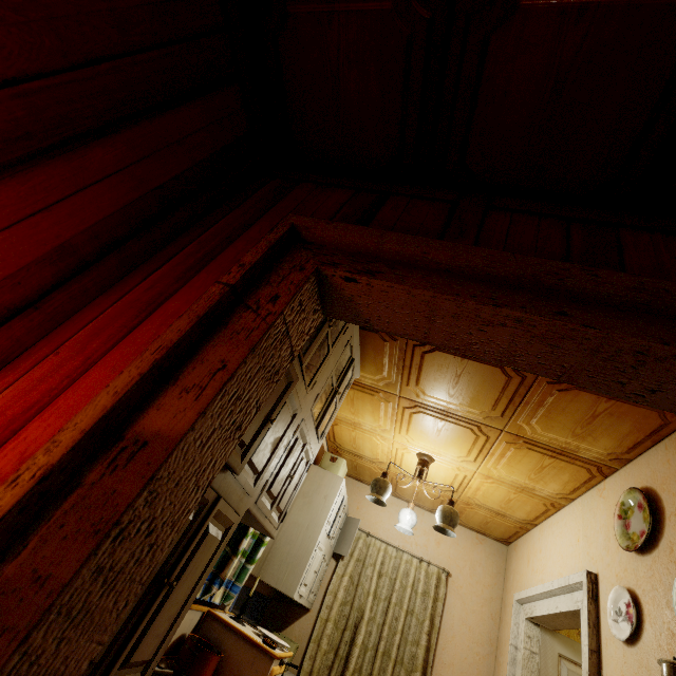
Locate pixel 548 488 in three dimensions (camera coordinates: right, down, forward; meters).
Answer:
(1.82, 1.30, 2.93)

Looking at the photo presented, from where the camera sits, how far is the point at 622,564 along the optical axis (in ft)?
6.75

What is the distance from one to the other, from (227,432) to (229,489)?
1.94 feet

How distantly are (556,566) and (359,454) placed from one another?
2.11 meters

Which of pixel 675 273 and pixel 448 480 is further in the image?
pixel 448 480

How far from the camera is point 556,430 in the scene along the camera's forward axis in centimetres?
237

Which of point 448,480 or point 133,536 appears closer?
point 133,536

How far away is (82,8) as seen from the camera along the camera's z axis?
2.97 ft

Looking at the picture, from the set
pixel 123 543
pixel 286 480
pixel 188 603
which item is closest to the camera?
pixel 123 543

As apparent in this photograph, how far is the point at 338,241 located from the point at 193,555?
1193mm

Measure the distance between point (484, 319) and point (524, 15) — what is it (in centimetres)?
99

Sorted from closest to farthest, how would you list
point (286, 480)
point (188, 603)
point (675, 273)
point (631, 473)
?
point (675, 273) → point (188, 603) → point (286, 480) → point (631, 473)

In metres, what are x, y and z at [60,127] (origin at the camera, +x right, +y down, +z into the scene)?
(-0.76, -0.58, 0.93)

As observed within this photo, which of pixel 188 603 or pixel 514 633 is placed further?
pixel 514 633

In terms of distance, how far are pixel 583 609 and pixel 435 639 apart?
2.12 meters

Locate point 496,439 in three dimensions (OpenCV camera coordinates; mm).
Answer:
(1289, 826, 2740)

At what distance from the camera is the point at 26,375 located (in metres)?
0.94

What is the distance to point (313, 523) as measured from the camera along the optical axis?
3330 mm

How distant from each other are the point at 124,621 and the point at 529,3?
219 cm

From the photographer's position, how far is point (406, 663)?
11.5ft

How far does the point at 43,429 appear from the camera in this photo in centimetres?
82

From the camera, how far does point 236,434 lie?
35.9 inches

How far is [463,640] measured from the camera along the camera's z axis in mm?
3676
